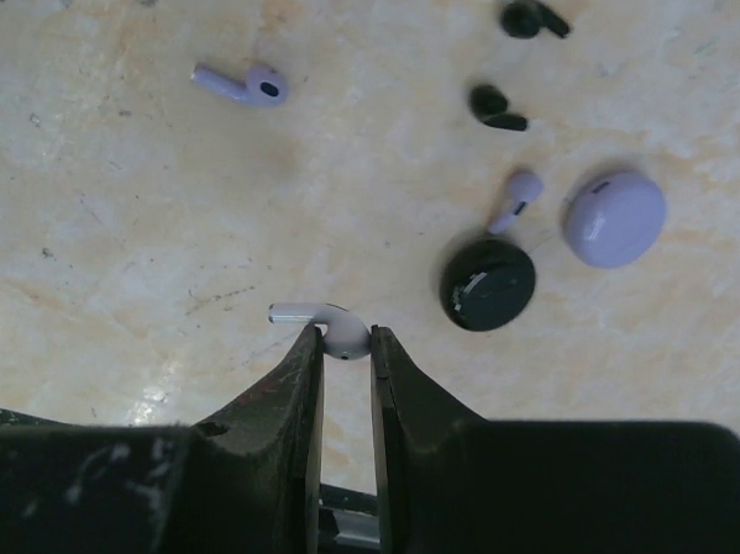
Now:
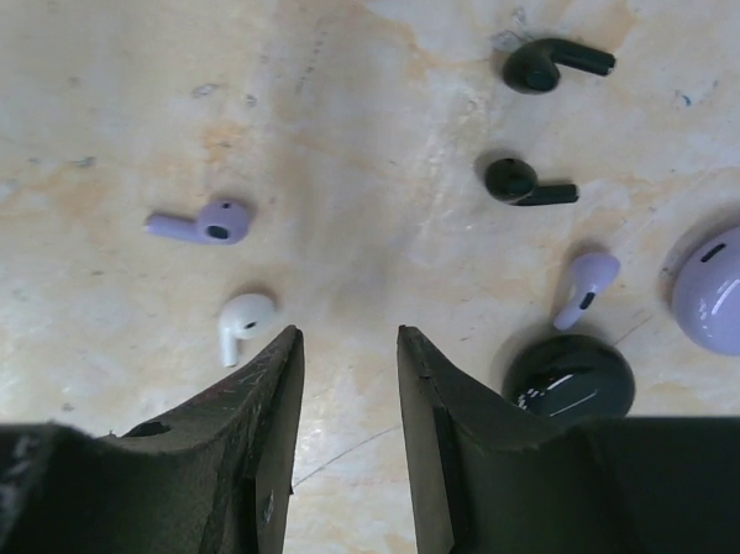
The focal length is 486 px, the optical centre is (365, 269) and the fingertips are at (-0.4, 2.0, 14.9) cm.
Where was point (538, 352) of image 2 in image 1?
[471, 252]
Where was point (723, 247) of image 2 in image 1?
[607, 184]
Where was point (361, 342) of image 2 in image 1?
[343, 223]
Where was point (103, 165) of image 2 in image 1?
[164, 7]
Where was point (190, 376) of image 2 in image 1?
[187, 237]
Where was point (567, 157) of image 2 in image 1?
[526, 95]
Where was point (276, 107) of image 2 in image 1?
out of view
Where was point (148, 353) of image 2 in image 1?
[152, 206]
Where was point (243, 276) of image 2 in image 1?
[262, 142]
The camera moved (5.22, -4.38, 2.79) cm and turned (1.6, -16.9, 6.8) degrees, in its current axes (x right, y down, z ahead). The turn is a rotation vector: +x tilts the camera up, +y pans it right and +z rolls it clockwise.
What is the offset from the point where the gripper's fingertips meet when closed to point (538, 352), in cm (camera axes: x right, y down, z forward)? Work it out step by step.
Match in image 1: (471, 252)
Lens distortion: small
Corrected for the turn = (471, 252) rotated by (-1.6, 16.9, -6.8) degrees = (634, 241)
Disparity in y = 241 - 352 = -111 px
Pixels from centre = 241 - 269 = -28 px
Depth = (focal length × move down - pixels from centre × move ahead) / disparity = (486 × (-4.38) - (-28) × 2.79) / (-111) = (-2128.68 - (-78.12)) / (-111) = -2050.56 / (-111) = 18.5 cm
Right of the camera = (x - centre x) × depth / focal length = (538 - 365) × 18.5 / 486 = 6.6 cm
Down from the camera = (y - centre y) × depth / focal length = (352 - 269) × 18.5 / 486 = 3.2 cm
From the fingertips = (right, down, depth) - fingertips = (6.6, 3.2, 18.5) - (-0.4, 2.0, 14.9) = (7.0, 1.2, 3.6) cm
Is that point where the fingertips would close? no
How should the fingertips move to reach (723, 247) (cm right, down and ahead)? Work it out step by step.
Match in image 1: (607, 184)
Lens distortion: small
Corrected for the turn = (607, 184) rotated by (-1.6, 16.9, -6.8) degrees = (806, 137)
Disparity in y = 137 - 247 = -110 px
Pixels from centre = 137 - 269 = -132 px
Depth = (focal length × move down - pixels from centre × move ahead) / disparity = (486 × (-4.38) - (-132) × 2.79) / (-110) = (-2128.68 - (-368.28)) / (-110) = -1760.4 / (-110) = 16.0 cm
Right of the camera ≈ 12.0 cm
Down from the camera ≈ -0.7 cm
From the fingertips = (right, down, depth) - fingertips = (12.0, -0.7, 16.0) - (-0.4, 2.0, 14.9) = (12.4, -2.7, 1.1) cm
Is that point where the fingertips would close? no
